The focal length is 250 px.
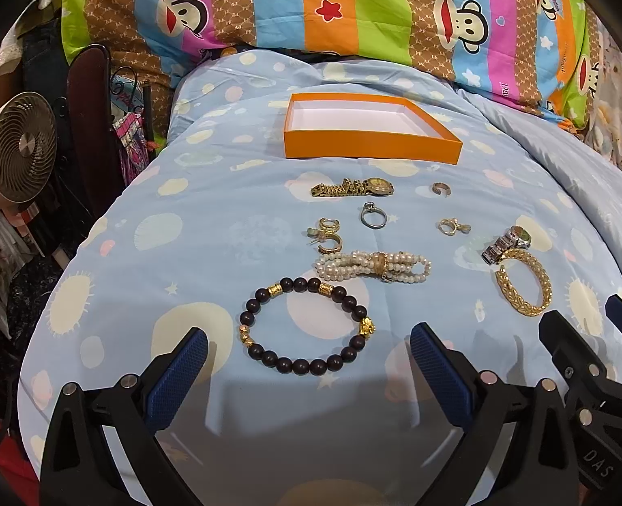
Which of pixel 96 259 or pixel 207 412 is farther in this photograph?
pixel 96 259

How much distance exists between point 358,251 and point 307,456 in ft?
0.393

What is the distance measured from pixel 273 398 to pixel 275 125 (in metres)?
0.345

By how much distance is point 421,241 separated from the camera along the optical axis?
0.550ft

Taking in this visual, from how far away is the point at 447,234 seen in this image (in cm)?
17.1

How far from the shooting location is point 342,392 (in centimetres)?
10.3

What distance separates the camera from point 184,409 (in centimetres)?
9.6

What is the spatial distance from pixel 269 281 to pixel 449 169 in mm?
228

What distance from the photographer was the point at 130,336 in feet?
0.395

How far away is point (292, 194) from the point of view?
0.207m

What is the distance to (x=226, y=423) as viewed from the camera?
93 millimetres

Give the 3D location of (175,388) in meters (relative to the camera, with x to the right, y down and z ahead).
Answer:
(-0.050, 0.051, 0.073)

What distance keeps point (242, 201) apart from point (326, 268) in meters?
0.103

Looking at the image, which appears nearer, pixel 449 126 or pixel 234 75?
pixel 449 126

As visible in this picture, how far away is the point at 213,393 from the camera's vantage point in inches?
4.05

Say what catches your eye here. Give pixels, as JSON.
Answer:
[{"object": "dark bead bracelet", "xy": [304, 324]}, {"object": "pearl bracelet", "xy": [374, 266]}]

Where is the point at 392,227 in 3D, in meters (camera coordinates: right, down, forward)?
(0.061, -0.019, 0.178)

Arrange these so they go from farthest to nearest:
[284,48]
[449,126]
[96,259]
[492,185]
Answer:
[284,48] → [449,126] → [492,185] → [96,259]
